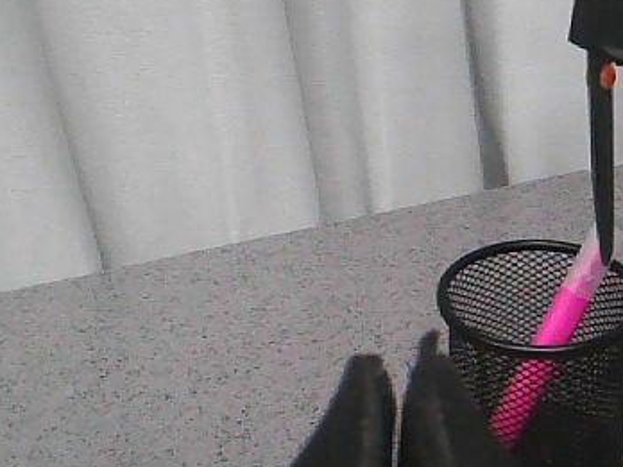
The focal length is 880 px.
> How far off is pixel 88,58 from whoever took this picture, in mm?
605
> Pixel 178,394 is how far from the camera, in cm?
51.0
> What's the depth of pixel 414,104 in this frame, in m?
0.644
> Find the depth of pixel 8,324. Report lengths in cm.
59.5
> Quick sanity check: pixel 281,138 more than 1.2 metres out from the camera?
Nope
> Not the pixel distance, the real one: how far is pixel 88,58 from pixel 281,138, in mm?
139
